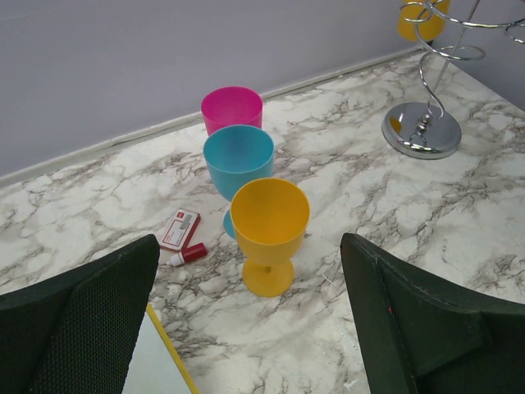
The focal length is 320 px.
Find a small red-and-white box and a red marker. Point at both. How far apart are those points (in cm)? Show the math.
Small red-and-white box: at (175, 240), depth: about 48.3 cm
Red marker: at (189, 254), depth: about 46.7 cm
Difference across the image: about 3.1 cm
Depth difference = 48.3 - 46.7 = 1.6 cm
Distance = sqrt(difference across the image^2 + depth difference^2) = sqrt(3.1^2 + 1.6^2) = 3.5 cm
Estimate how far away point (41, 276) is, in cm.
46.7
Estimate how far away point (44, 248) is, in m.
0.494
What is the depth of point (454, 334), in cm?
6.3
